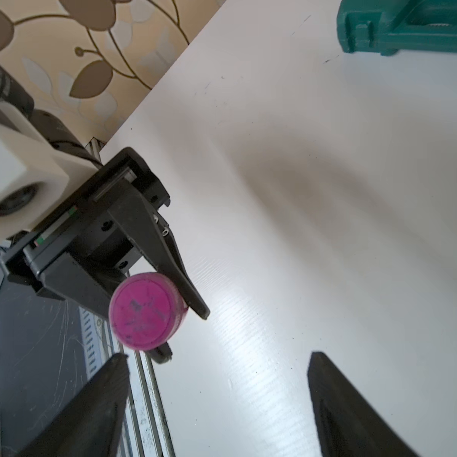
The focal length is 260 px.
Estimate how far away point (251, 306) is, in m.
0.298
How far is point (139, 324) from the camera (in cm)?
13.9
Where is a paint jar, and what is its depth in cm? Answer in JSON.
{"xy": [147, 311], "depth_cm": 13.9}
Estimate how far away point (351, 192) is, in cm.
27.4
